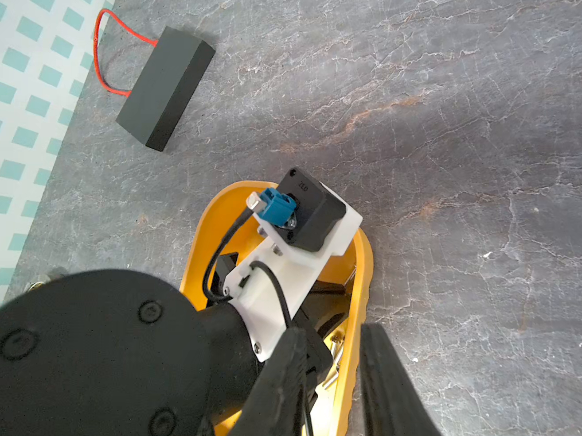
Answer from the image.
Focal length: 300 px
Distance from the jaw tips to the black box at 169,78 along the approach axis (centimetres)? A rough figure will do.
38 cm
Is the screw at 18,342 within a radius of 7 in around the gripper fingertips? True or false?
True
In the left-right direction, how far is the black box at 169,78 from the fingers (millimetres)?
Left 238 mm
